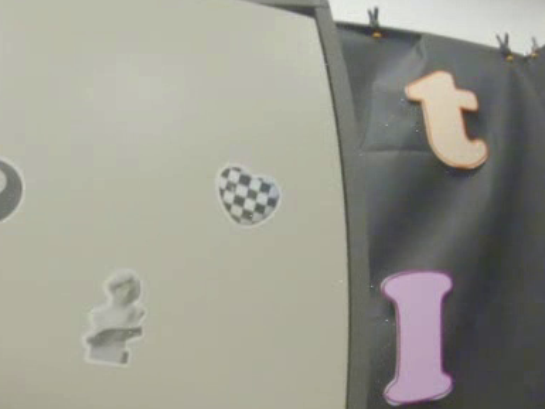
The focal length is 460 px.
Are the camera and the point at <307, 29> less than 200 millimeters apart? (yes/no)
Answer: No.
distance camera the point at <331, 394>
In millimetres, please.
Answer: 320
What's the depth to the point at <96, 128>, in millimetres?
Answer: 275
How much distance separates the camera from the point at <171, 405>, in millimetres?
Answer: 260
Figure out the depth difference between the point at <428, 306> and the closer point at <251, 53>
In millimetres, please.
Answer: 539
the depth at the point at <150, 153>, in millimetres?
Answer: 290
